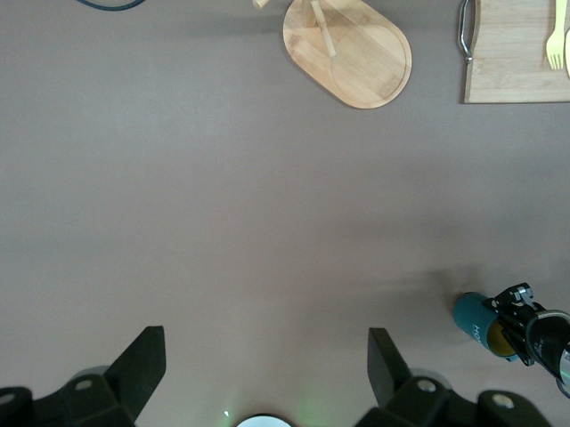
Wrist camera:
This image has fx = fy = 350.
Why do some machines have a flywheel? A flywheel stores rotational energy and helps keep the machine's speed steady.
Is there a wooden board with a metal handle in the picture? Yes, at the top right.
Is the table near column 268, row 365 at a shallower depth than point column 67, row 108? No
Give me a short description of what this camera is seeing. The camera looks at a mostly empty grey surface, with two black gripper fingers reaching in from the bottom. Along the top are a rounded wooden piece with a bar on it and a wooden board with pale utensils. On the right is a blue and black object with metal parts, and a pale rounded shape shows at the bottom edge.
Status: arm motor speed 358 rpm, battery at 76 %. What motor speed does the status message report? 358 rpm
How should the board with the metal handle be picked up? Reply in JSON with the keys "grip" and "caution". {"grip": "hold it by the metal handle and support the board from below", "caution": "take the utensils off first or keep the board level so they don't slide"}
